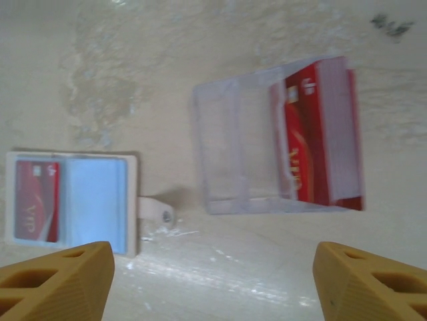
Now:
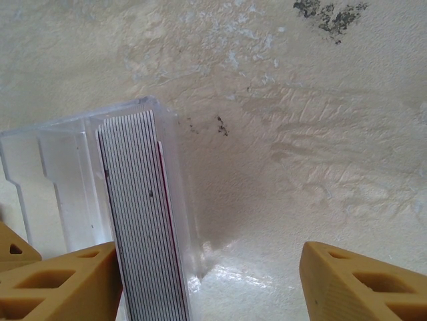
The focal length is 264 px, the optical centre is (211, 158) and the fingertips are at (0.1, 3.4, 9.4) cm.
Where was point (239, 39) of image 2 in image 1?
[336, 39]
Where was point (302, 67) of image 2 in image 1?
[376, 56]
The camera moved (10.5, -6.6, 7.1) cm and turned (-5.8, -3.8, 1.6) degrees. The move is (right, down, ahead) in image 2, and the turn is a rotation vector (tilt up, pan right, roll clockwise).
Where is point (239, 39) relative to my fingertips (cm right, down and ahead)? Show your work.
Same point in image 1: (336, 39)
Lens distortion: small
Corrected for the turn = (336, 39) rotated by (5.8, 3.8, -1.6) degrees = (362, -4)
Disparity in x = 362 - 239 = 123 px
Pixels from centre = 362 - 211 = 151 px
Depth = (focal length · move right - pixels from centre · move ahead) / disparity = (264 · 10.5 - 151 · 7.1) / 123 = (2772 - 1072.1) / 123 = 1699.9 / 123 = 13.8 cm
Right of the camera = (x - centre x) · depth / focal length = (239 - 211) · 13.8 / 264 = 1.5 cm
Down from the camera = (y - centre y) · depth / focal length = (39 - 158) · 13.8 / 264 = -6.2 cm
Offset = (right, down, depth) - fingertips = (1.5, -6.2, 13.8) - (0.1, 3.4, 9.4) = (1.4, -9.6, 4.4) cm
Between the fingers? no
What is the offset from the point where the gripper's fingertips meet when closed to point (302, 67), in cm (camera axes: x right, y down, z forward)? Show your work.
Same point in image 1: (376, 56)
Lens distortion: small
Corrected for the turn = (376, 56) rotated by (5.8, 3.8, -1.6) degrees = (407, 13)
Disparity in x = 407 - 302 = 105 px
Pixels from centre = 407 - 211 = 196 px
Depth = (focal length · move right - pixels from centre · move ahead) / disparity = (264 · 10.5 - 196 · 7.1) / 105 = (2772 - 1391.6) / 105 = 1380.4 / 105 = 13.1 cm
Right of the camera = (x - centre x) · depth / focal length = (302 - 211) · 13.1 / 264 = 4.5 cm
Down from the camera = (y - centre y) · depth / focal length = (67 - 158) · 13.1 / 264 = -4.5 cm
Offset = (right, down, depth) - fingertips = (4.5, -4.5, 13.1) - (0.1, 3.4, 9.4) = (4.4, -7.9, 3.7) cm
Between the fingers? no
